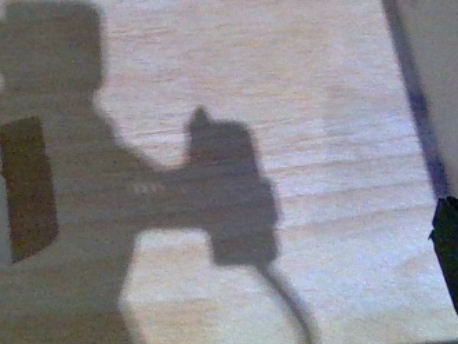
The estimated depth of the drawer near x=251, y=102 from the camera is 26.8 cm.
To be in line with the drawer, the fingertips should slide 3.5 cm to the right.
